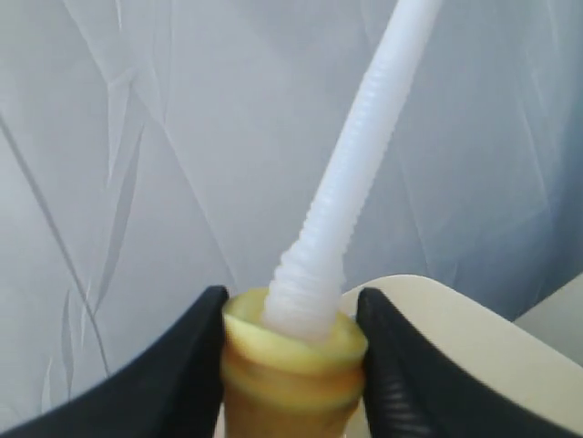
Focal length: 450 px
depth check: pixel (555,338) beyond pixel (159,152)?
Yep

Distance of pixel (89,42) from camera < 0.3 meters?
Nope

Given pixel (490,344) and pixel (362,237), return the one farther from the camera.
Pixel (362,237)

